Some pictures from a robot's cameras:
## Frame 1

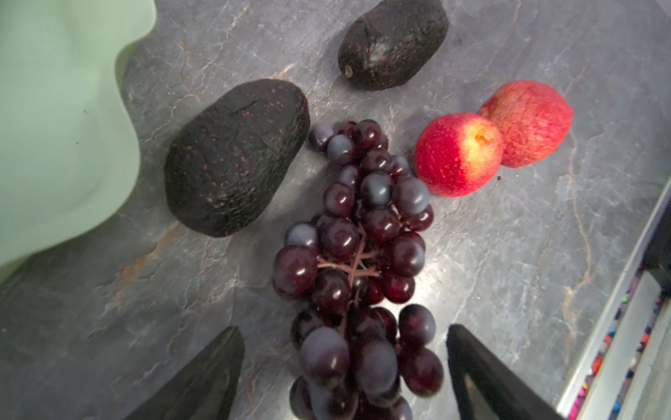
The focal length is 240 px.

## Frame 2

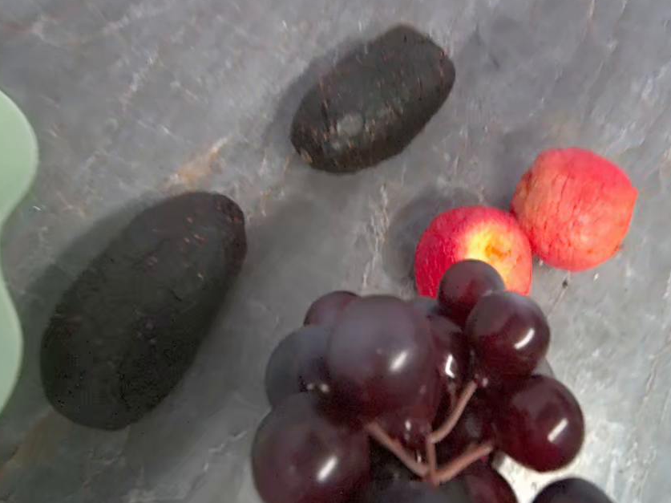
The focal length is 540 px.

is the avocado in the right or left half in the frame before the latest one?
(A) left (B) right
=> A
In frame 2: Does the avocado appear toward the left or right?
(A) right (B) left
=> B
